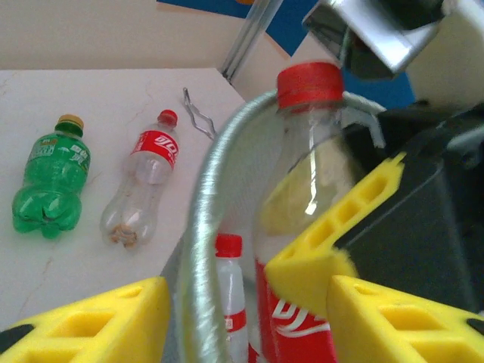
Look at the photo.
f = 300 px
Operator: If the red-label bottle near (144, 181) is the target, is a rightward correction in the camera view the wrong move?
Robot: yes
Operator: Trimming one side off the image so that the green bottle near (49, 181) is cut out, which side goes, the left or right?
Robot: left
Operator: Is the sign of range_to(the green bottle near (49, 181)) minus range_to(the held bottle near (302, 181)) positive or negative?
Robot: positive
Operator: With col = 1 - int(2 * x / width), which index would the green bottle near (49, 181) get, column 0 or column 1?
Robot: column 1
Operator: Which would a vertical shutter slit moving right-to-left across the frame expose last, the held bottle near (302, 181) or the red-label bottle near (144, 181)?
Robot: the red-label bottle
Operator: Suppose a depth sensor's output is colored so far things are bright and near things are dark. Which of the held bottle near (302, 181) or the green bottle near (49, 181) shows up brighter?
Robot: the green bottle
